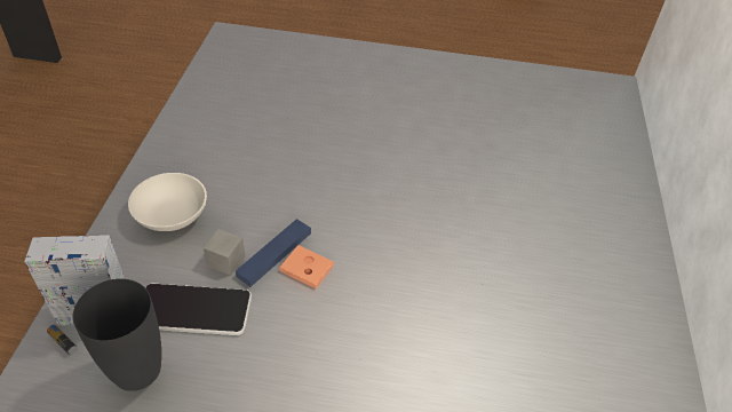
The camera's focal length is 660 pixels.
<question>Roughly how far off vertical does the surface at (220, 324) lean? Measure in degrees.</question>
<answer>89°</answer>
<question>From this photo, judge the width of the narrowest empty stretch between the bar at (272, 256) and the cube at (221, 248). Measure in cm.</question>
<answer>0.8cm</answer>
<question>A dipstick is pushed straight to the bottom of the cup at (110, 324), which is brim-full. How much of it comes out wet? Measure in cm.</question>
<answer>13.7cm</answer>
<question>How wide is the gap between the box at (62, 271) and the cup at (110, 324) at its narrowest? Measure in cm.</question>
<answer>3.3cm</answer>
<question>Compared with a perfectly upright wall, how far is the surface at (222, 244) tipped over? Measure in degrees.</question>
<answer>90°</answer>
